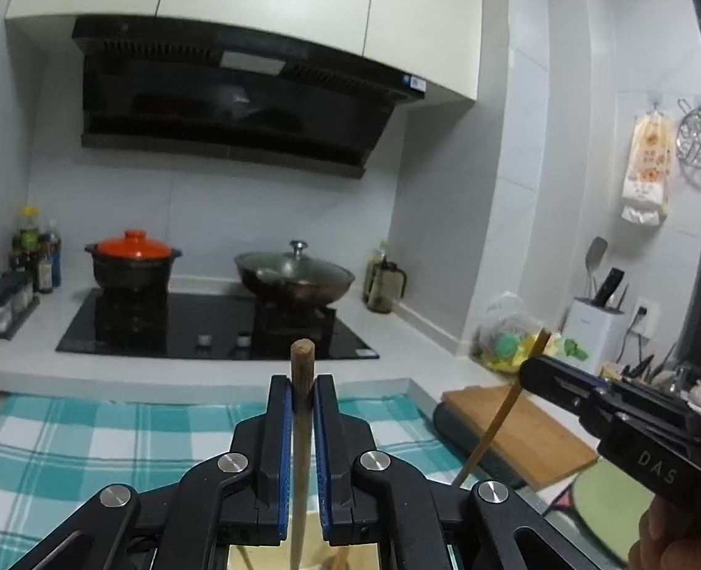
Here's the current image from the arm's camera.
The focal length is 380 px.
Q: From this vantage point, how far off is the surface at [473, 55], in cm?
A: 94.7 centimeters.
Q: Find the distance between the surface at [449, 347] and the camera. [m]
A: 1.070 meters.
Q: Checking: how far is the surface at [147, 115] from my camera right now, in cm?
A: 83.8 centimeters.
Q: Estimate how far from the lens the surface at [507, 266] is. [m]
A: 1.038 meters.
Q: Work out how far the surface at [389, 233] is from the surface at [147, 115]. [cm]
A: 92.3 centimeters.
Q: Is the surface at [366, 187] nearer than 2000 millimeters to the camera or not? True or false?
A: True.
